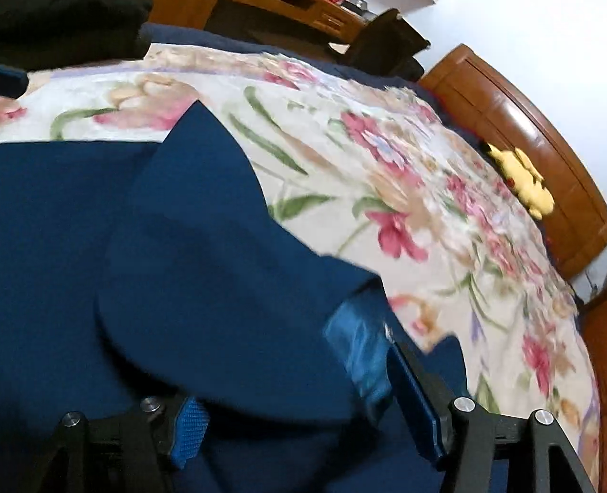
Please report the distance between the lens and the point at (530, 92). 1.171 m
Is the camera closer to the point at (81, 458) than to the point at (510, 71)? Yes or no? Yes
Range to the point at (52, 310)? 0.104 m
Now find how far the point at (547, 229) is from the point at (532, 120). 0.626 m
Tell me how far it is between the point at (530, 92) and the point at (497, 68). 0.238 m
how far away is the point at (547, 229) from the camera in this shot 1.257 m
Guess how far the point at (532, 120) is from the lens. 1.212 m
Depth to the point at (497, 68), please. 1.238 m
